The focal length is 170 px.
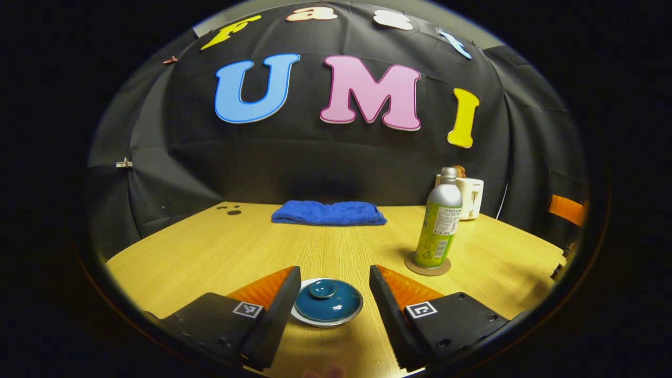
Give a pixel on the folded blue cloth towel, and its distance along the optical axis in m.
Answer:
(329, 213), 0.540 m

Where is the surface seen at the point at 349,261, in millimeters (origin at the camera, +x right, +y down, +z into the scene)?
(19, 143, 292)

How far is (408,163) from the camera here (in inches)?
24.92

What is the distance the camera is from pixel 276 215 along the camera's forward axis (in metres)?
0.490

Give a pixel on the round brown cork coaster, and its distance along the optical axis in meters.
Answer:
(429,272), 0.227 meters

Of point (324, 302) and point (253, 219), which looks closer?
point (324, 302)

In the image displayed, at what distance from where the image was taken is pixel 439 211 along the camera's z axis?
22.3 cm

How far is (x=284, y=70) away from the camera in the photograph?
0.443 metres

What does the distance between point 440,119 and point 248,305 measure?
0.803 m

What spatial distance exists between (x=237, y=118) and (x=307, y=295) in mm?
651

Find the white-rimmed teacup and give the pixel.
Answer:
(300, 316)

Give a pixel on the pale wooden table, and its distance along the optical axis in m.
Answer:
[210, 252], 0.253 m

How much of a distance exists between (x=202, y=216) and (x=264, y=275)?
0.434m

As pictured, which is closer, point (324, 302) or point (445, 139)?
point (324, 302)

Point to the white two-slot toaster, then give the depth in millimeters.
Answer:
[471,197], 483 millimeters

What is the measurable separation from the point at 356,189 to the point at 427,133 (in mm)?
396

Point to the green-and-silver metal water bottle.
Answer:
(440, 220)

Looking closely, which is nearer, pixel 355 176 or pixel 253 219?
pixel 253 219

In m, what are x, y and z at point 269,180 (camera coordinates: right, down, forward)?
(-0.272, -0.055, 0.616)

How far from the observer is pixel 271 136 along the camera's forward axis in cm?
54.7

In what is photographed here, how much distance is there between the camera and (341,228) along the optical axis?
467mm

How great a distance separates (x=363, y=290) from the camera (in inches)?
8.06

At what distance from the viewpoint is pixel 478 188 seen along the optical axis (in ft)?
1.537
